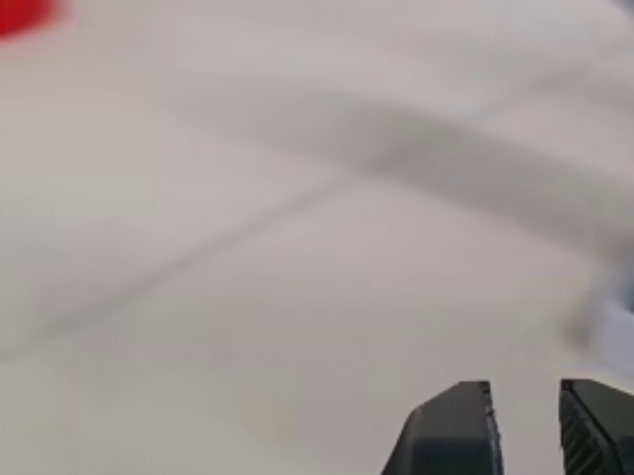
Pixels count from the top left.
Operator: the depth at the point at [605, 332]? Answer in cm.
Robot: 24.2
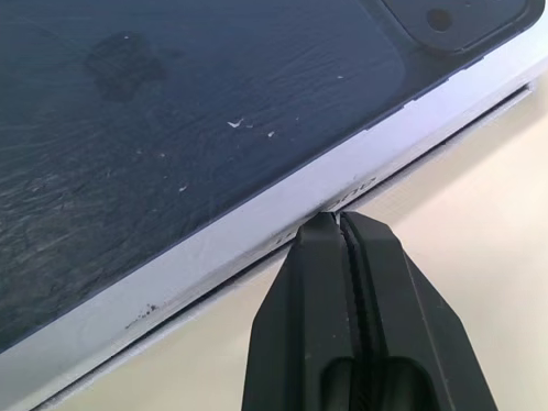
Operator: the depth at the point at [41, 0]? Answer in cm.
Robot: 9.7
